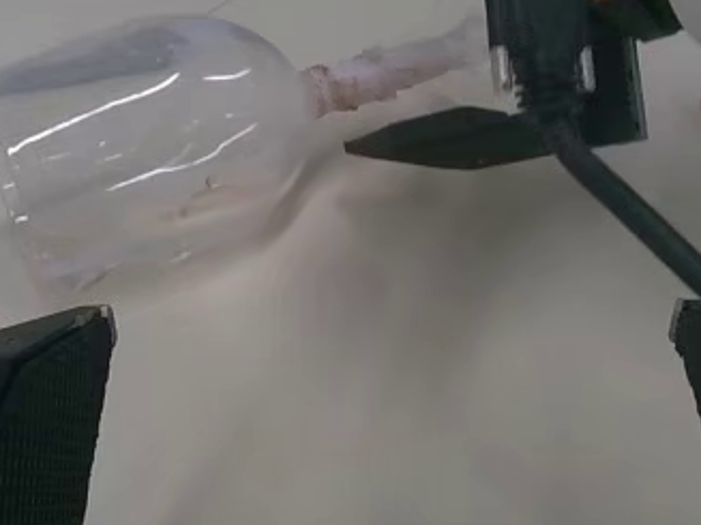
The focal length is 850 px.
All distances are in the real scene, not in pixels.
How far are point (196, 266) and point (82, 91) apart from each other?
62 mm

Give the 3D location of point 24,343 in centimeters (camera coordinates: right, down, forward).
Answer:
(-3.2, 0.8, 8.1)

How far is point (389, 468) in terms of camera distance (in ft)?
0.64

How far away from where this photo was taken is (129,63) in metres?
0.23

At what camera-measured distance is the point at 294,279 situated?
24.9 cm

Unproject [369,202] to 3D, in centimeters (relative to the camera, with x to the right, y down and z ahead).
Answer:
(0.6, -1.9, 27.7)

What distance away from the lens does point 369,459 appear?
196mm

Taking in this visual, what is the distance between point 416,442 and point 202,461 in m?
0.05

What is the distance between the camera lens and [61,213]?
0.724 ft

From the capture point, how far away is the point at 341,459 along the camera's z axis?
196mm

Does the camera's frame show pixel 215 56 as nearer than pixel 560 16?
No

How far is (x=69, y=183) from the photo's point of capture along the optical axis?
8.62 inches

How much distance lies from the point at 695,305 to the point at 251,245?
0.18 metres

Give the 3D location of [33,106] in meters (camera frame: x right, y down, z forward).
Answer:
(-0.083, -0.041, 0.218)

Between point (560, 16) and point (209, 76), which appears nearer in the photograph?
point (560, 16)

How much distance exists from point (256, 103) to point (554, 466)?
121 millimetres

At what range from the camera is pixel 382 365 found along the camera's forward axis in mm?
220

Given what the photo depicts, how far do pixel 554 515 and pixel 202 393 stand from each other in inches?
3.54

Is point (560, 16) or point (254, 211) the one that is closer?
point (560, 16)

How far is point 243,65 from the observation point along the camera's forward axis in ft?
0.76

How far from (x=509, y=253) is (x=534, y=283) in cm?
1.5
